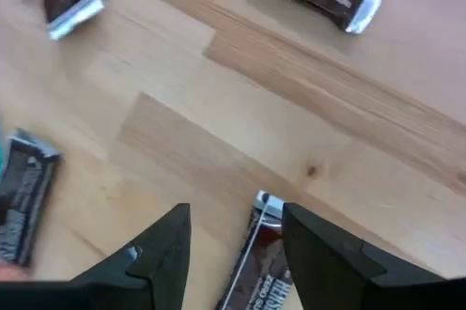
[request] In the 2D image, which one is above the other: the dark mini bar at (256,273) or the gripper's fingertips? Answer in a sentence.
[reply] The gripper's fingertips appear above the dark mini bar at (256,273) in the 2D image.
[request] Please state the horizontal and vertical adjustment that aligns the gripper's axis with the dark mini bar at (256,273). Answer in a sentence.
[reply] The alignment correction needed for the dark mini bar at (256,273) in the gripper frame is 1.0 cm right and 4.6 cm down.
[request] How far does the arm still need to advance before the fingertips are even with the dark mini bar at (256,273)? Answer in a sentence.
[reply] The dark mini bar at (256,273) lies ahead of the gripper tips, along the gripper axis, by 2.5 cm.
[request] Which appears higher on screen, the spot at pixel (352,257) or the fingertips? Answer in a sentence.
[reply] The fingertips are higher in the frame.
